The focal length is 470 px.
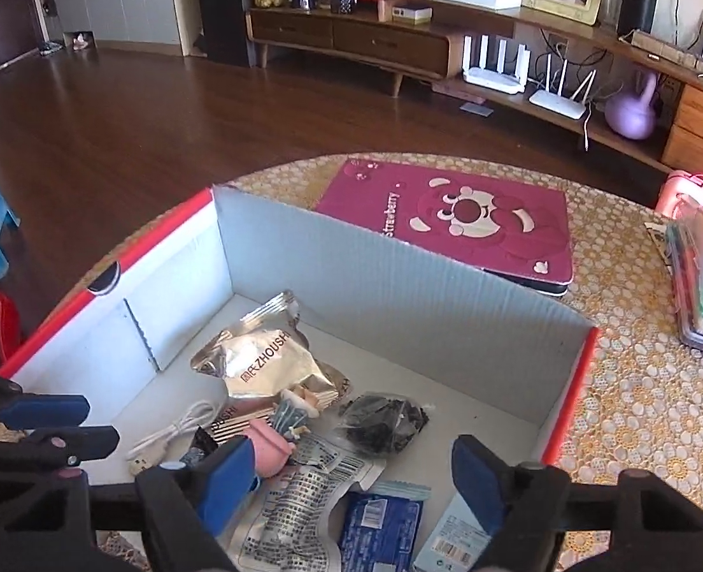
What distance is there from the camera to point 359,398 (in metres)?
0.30

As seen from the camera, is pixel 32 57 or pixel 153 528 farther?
pixel 32 57

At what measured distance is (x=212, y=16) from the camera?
2313 millimetres

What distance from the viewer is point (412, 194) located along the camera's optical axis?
48.2 cm

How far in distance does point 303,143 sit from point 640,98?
1.19m

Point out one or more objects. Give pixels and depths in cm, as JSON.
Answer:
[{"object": "dark wood floor", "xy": [111, 141], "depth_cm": 186.8}, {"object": "maroon bear-print board", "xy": [455, 217], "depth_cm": 45.2}]

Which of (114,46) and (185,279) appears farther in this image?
(114,46)

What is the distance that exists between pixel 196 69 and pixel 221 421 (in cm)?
271.2

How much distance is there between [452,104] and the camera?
190.3cm

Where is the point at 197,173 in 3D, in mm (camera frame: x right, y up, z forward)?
(-536, 403, 1578)

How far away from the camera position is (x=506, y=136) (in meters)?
1.69

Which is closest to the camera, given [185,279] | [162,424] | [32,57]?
[162,424]

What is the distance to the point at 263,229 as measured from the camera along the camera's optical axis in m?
0.34

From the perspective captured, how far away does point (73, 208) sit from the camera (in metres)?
1.48

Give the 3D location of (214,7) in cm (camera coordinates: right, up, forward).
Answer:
(-75.2, 156.5, 224.7)

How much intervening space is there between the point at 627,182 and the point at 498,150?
0.48 metres

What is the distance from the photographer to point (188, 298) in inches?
13.92

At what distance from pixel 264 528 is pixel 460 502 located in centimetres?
11.5
